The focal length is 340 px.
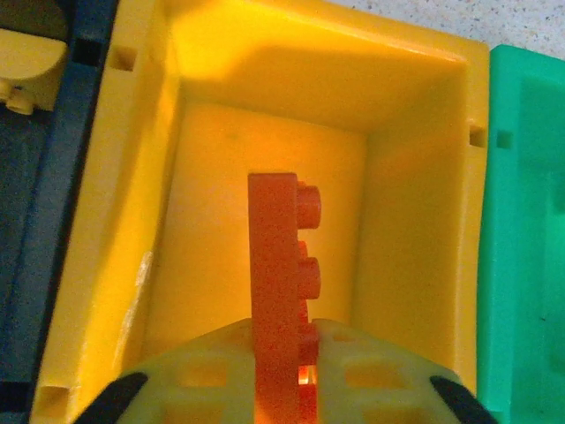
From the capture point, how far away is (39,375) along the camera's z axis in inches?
3.26

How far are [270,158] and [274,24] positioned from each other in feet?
0.245

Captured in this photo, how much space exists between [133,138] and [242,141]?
0.266 ft

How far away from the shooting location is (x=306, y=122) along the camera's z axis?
0.180 meters

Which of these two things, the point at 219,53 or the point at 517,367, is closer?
the point at 219,53

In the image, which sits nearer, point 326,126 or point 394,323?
point 394,323

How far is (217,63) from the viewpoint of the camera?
0.133m

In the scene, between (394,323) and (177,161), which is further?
(177,161)

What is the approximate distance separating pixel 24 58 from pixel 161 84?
6.0 centimetres

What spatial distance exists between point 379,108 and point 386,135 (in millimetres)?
18

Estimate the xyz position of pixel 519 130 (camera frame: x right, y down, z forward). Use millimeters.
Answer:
(81, -28, 116)

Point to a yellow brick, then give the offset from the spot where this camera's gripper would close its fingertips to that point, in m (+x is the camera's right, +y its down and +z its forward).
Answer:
[26, 66], offset (-0.099, -0.090, 0.037)

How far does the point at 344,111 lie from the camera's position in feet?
0.526

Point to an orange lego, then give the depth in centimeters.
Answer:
(279, 256), 7.0 centimeters

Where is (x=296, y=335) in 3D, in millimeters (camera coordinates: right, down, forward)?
(3, 26, 72)

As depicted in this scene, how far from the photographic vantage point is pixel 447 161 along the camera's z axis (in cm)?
11.8

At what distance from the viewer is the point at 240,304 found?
165 mm

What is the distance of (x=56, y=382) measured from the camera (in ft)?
0.269

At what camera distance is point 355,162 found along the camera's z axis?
18.4 cm
